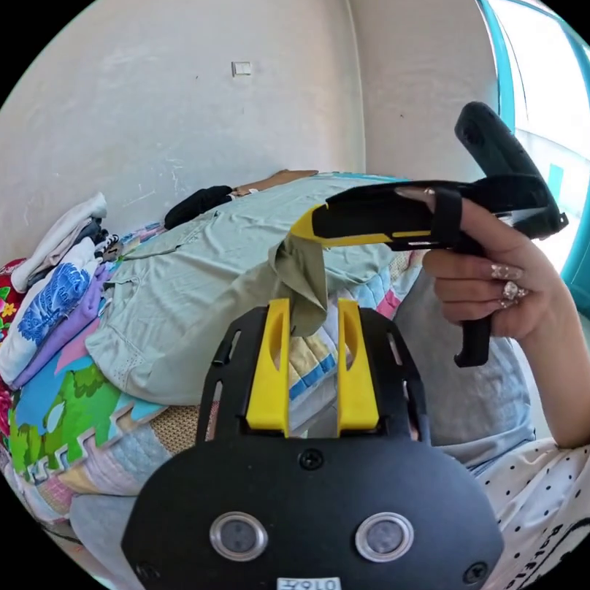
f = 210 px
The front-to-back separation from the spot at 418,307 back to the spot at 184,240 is 13 inches.
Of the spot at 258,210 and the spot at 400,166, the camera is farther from the spot at 400,166.
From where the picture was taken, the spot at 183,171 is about 53 inches away.
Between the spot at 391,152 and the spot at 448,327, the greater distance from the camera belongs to the spot at 391,152.
